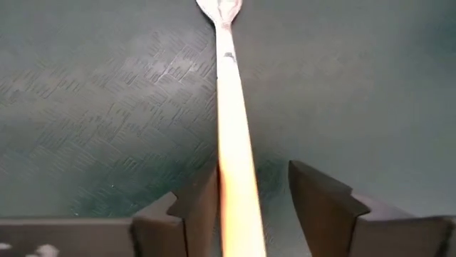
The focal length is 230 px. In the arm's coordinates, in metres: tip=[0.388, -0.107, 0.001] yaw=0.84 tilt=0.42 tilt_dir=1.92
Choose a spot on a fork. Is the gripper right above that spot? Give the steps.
Fork: pixel (231, 135)
Spot straight below the gripper: (251, 171)
Gap right in the image: about -0.011 m
Gap up in the image: about 0.015 m
Image right, in the arm's axes = (cos(yaw), sin(yaw)) = (cos(0.84), sin(0.84)) = (0.667, 0.745)
Image up, in the arm's axes = (-sin(yaw), cos(yaw)) = (-0.745, 0.667)
Move = gap right * image right + gap up * image up = -0.011 * (0.667, 0.745) + 0.015 * (-0.745, 0.667) = (-0.019, 0.002) m
Target = tip + move = (0.388, -0.107) + (-0.019, 0.002) = (0.369, -0.105) m
Length of the move = sqrt((-0.019)^2 + 0.002^2) = 0.019 m
Lined up (within 0.02 m)? 0.019 < 0.02, so yes
